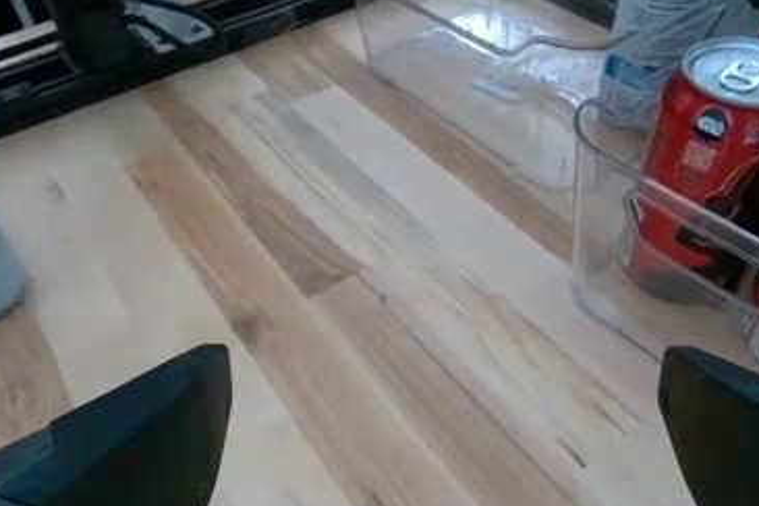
The along-axis distance from the fingertips to the red soda can seen at x=739, y=92 works out to 7 inches.
Lining my fingers up with the red soda can seen at x=739, y=92 takes a sideways move of 5 inches right.
